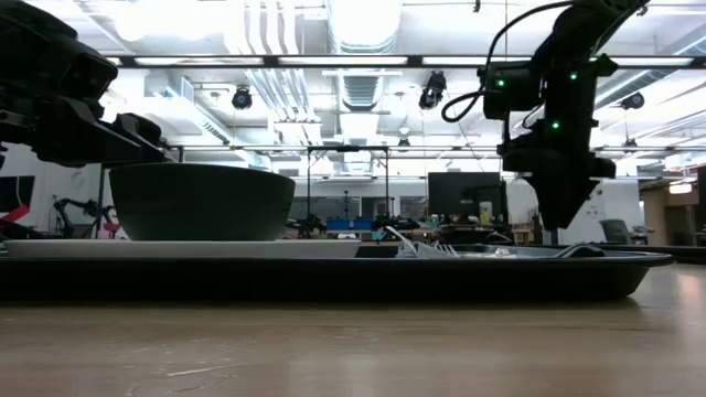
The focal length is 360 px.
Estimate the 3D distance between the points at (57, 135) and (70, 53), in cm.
7.9
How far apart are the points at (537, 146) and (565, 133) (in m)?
0.035
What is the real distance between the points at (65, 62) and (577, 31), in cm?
55.0
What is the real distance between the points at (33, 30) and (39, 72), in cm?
5.8
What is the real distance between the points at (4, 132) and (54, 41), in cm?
9.8
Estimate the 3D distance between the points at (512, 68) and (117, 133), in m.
0.484
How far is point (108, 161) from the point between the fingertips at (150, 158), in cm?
3.3
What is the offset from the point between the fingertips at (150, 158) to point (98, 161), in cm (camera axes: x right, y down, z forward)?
-3.8, 0.5, -1.6
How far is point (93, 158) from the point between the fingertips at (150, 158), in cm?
4.5
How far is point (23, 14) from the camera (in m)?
0.352
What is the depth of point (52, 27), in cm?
36.7
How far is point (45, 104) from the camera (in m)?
0.309
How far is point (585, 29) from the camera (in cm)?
43.1
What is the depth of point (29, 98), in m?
0.339
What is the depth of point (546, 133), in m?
0.464
